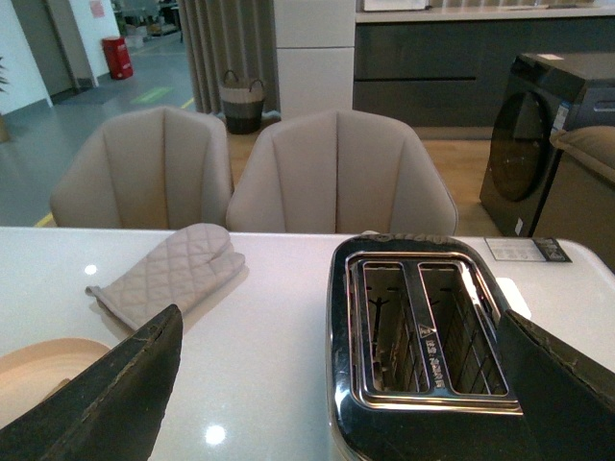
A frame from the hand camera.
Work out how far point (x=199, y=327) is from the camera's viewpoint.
56.5 centimeters
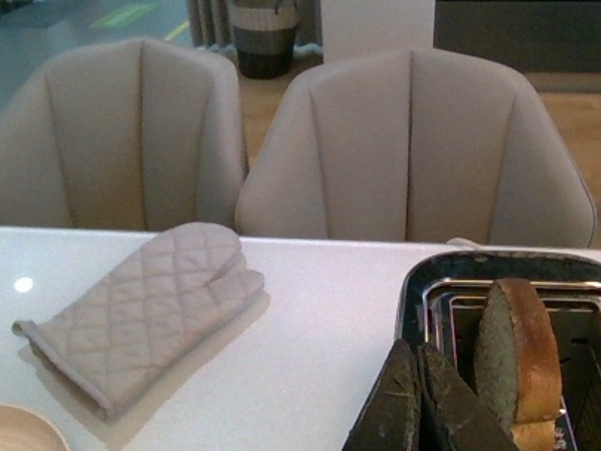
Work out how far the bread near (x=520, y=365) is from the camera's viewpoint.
25.6 centimeters
